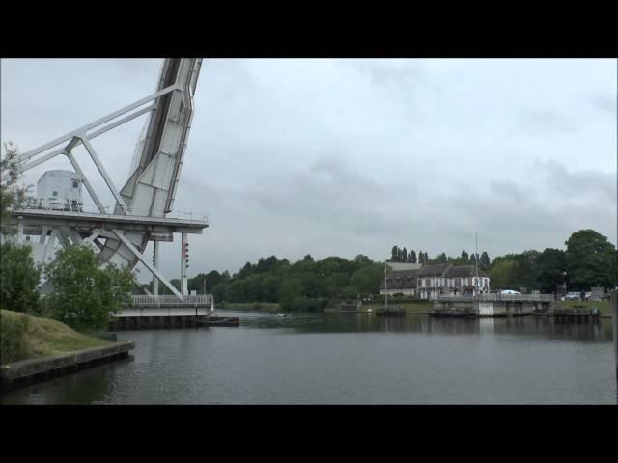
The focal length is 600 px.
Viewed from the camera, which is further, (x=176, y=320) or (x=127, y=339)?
(x=176, y=320)

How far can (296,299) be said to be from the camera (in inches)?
3051

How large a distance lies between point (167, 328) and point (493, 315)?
30.7 m

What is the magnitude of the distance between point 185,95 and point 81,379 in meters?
26.5

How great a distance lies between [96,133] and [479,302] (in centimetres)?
3678

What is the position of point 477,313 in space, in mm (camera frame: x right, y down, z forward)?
(15500, 7506, 55438)

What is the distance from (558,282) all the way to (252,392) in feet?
184

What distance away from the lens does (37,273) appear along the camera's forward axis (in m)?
19.1

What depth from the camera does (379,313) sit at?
211ft

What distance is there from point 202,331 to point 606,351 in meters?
22.8

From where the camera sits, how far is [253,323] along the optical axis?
155 ft

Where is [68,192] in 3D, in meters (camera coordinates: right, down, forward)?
(-15.94, -2.59, 39.88)

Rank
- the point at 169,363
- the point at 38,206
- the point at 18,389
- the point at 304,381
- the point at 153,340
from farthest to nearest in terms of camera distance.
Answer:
the point at 38,206 → the point at 153,340 → the point at 169,363 → the point at 304,381 → the point at 18,389

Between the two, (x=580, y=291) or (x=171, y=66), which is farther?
(x=580, y=291)

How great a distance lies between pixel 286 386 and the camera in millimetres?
15211

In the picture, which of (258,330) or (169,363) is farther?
(258,330)

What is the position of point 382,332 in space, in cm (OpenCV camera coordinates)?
(457, 625, 3731)

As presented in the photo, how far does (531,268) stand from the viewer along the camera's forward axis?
7075 centimetres

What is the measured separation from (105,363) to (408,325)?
2906 cm

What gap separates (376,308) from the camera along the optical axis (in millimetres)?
70688

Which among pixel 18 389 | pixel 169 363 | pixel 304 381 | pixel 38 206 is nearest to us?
pixel 18 389

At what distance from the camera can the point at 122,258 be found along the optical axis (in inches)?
1603

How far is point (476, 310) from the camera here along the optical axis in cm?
5581
